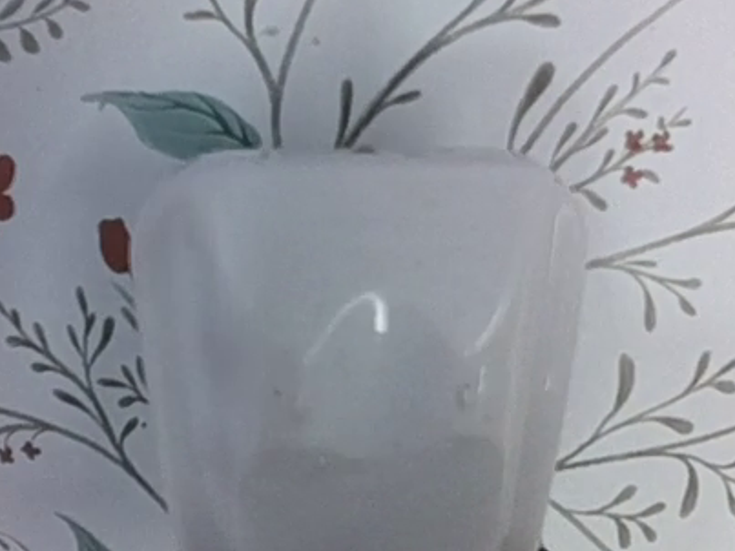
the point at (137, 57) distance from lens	4 inches
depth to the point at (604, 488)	4 inches
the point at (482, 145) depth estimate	4 inches
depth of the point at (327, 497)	3 inches
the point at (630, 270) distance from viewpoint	4 inches
